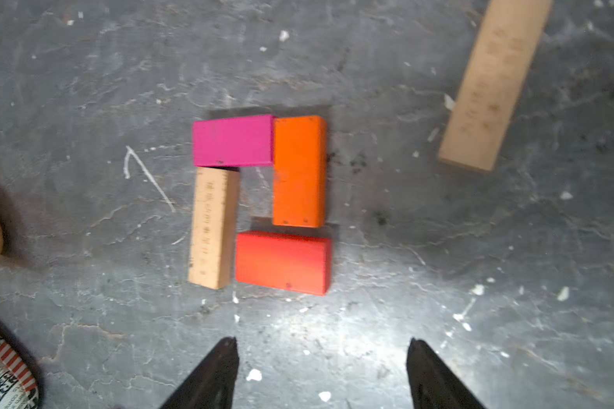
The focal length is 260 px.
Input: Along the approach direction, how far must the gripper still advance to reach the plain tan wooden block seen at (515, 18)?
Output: roughly 80 millimeters
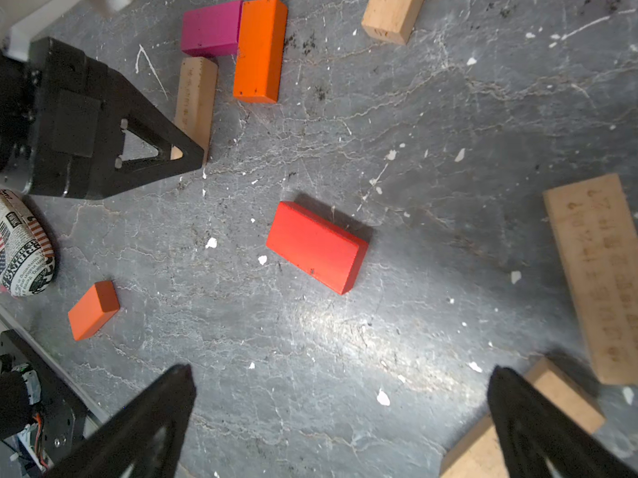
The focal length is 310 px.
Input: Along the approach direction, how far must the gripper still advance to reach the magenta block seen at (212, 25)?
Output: roughly 189 millimeters
